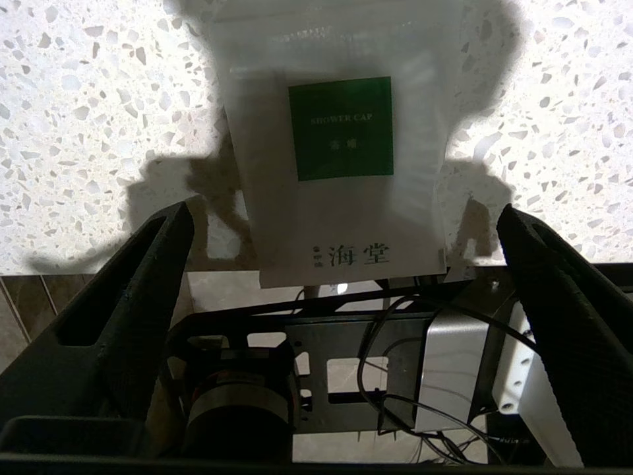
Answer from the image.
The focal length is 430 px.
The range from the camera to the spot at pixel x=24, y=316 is 0.53 m.
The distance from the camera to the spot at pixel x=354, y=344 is 0.37 m.
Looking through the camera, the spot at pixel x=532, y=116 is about 0.14 m away.
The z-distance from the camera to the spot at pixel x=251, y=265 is 0.16 m.
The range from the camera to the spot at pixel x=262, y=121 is 0.13 m.
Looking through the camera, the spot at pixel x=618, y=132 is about 0.14 m away.
